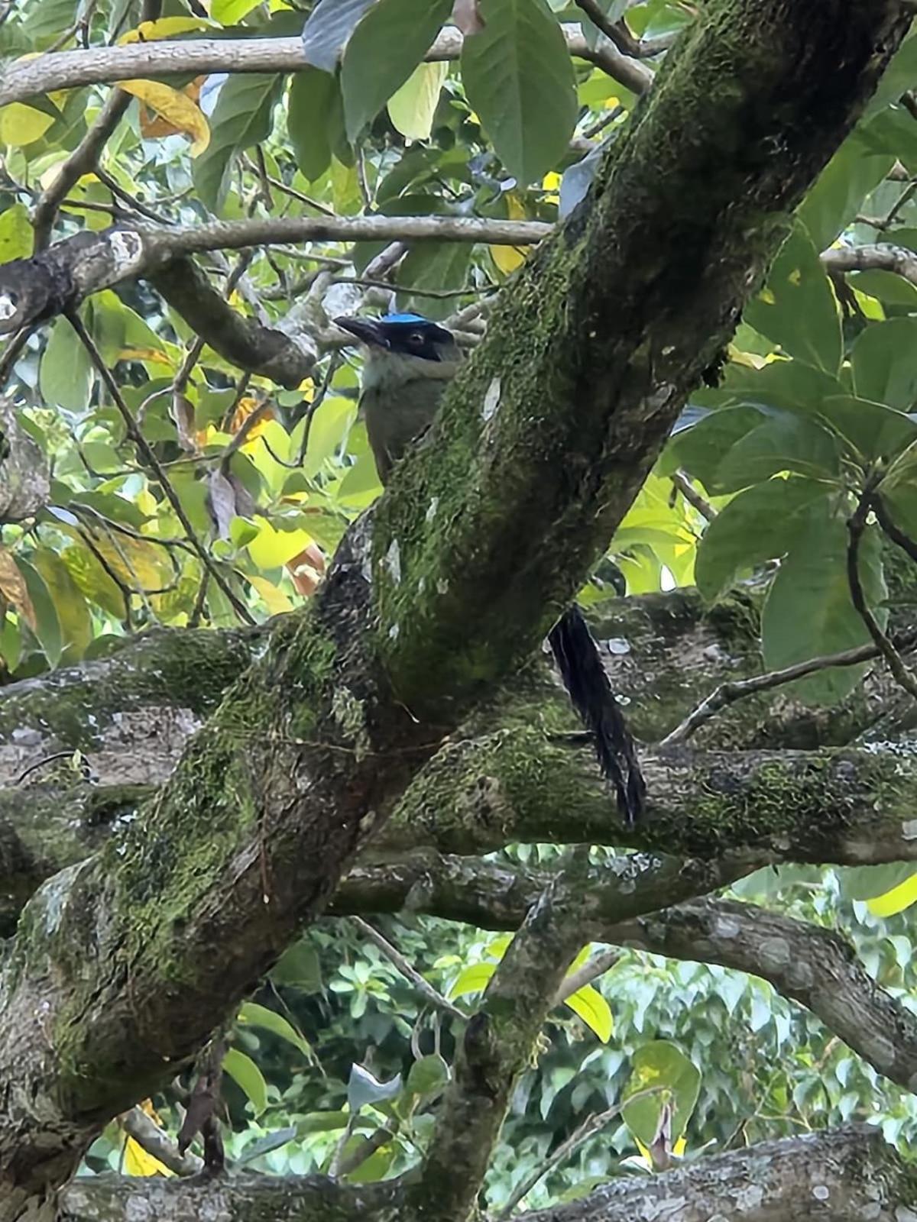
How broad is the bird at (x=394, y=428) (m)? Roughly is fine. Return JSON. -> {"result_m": 0.1}
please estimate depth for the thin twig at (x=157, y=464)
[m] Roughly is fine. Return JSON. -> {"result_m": 1.7}
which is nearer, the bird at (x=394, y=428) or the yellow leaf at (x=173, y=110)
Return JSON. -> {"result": "yellow leaf"}
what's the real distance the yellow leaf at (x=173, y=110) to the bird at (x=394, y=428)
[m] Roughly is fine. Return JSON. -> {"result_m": 0.4}
